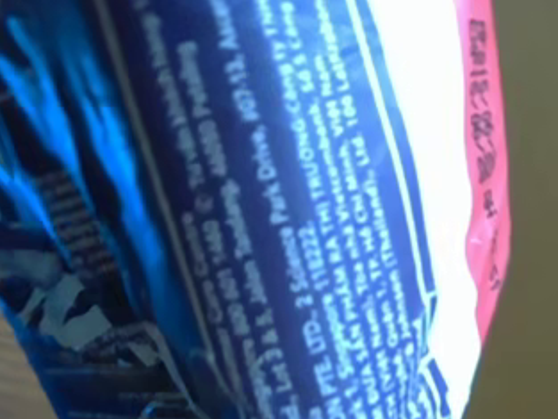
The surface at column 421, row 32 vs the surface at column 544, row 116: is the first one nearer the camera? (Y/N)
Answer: Y
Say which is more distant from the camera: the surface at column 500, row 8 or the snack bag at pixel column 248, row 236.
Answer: surface at column 500, row 8
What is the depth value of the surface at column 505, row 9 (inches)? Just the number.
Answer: 9.7
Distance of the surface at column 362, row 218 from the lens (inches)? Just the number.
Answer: 2.4
